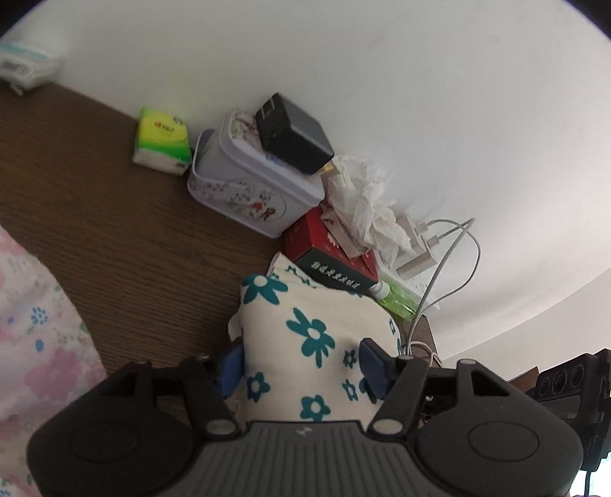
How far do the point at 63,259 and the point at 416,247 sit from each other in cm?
35.7

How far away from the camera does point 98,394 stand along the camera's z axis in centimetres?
6.3

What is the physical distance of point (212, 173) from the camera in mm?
197

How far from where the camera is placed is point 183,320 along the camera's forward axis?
161 mm

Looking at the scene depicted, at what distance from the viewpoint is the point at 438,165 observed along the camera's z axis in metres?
0.298

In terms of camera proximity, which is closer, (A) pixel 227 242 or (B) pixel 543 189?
(A) pixel 227 242

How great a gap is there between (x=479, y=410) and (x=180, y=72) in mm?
290

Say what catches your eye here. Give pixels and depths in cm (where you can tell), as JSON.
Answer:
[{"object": "brown table", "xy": [113, 229], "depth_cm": 15.0}, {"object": "black charger", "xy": [293, 137], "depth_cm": 19.6}, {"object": "green tissue pack", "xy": [162, 139], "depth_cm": 18.9}, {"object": "pale tin", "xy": [252, 187], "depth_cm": 21.1}, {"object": "red box", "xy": [332, 260], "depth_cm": 26.5}, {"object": "pink flowered garment", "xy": [34, 324]}]

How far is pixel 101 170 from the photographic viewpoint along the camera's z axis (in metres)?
0.156

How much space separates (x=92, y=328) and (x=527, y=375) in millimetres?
959

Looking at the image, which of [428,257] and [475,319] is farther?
[475,319]

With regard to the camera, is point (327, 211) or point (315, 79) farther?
point (327, 211)

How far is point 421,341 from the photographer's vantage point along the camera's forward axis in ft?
1.380

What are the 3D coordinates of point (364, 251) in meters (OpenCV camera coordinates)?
(0.060, -0.026, 0.283)

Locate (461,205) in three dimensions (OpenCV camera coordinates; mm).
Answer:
(223, -102, 355)

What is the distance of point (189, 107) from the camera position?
213 millimetres

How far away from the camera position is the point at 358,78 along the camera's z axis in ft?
0.692

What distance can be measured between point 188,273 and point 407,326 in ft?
1.074
